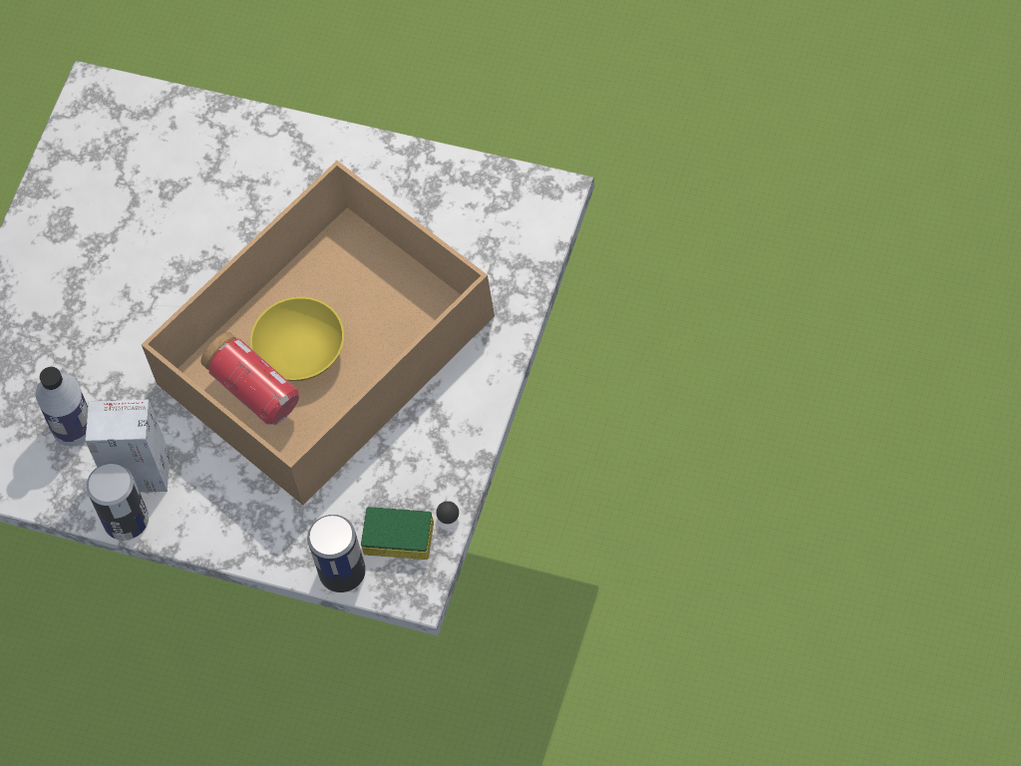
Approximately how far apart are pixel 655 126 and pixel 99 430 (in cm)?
167.0

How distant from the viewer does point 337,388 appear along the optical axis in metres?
4.299

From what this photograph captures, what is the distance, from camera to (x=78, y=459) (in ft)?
14.048

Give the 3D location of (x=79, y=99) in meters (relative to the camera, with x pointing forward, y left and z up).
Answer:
(4.575, 0.661, 0.435)

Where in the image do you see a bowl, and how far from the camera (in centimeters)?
(298, 337), 433.9 centimeters

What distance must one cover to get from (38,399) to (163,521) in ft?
0.804

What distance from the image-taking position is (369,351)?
432.3cm

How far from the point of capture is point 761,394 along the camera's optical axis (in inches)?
203.99

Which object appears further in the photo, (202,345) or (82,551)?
(82,551)

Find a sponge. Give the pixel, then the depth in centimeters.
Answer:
[397,533], 414.9 centimeters

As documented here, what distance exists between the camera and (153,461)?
416.0cm

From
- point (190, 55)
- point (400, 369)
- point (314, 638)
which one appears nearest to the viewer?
point (400, 369)

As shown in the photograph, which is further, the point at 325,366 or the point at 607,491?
the point at 607,491

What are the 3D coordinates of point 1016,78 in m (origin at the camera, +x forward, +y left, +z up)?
(5.444, -0.923, 0.555)

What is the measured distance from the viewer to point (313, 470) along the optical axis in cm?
417.5

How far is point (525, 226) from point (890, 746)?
1113mm

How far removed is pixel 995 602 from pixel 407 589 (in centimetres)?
125.7

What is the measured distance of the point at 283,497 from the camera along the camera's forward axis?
422.7cm

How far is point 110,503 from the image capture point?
410.9 cm
